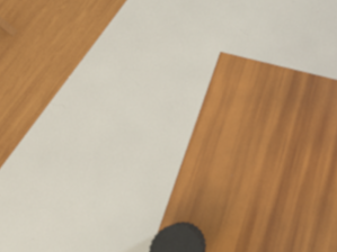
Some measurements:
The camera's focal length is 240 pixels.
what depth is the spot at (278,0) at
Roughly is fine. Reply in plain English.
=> Roughly 224 mm.
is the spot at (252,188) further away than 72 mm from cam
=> yes
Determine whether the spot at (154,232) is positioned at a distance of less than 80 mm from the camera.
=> no
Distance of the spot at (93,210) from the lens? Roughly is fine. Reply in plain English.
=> Maybe 200 mm.
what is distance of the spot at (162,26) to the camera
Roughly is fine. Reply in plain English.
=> It's 242 mm away.
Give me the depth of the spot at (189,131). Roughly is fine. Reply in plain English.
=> Close to 203 mm.
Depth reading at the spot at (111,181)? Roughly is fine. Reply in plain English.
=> Somewhere near 204 mm.
